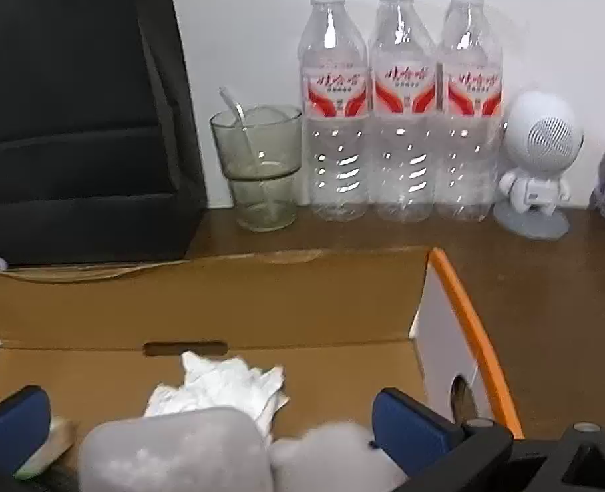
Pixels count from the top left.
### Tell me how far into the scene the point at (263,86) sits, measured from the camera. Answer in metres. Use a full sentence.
Seen from the camera, the point at (263,86) lies at a depth of 0.480 m.

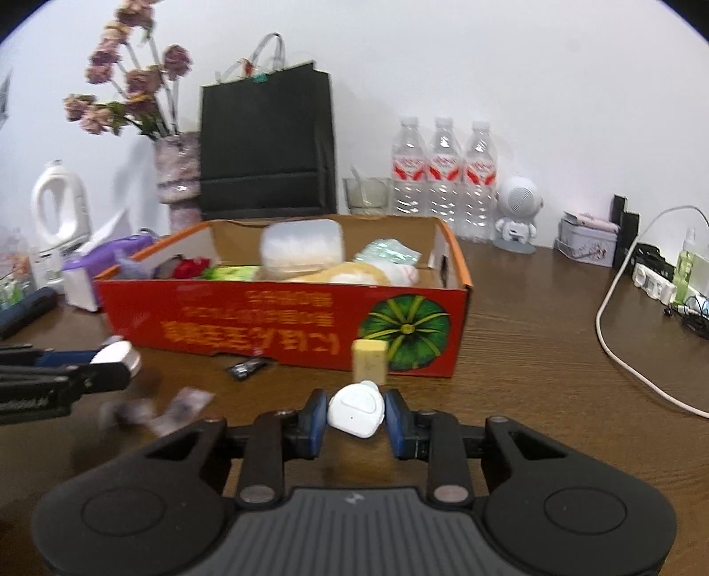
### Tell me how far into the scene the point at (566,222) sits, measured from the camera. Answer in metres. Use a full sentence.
Seen from the camera, the point at (566,222) lies at a depth of 0.511 m.

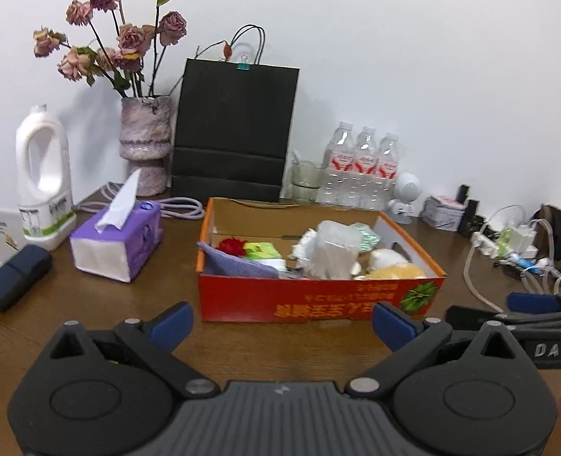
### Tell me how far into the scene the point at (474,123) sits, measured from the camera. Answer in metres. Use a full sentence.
Seen from the camera, the point at (474,123) lies at a depth of 0.668 m.

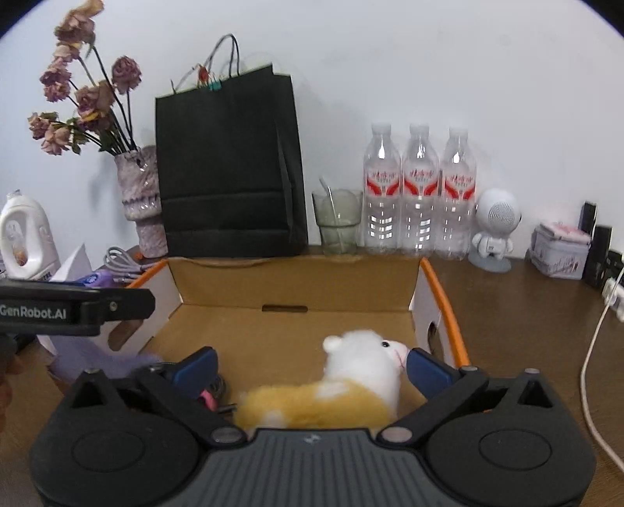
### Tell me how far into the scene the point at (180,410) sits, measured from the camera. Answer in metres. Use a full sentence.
Seen from the camera, the point at (180,410) lies at a depth of 0.063 m.

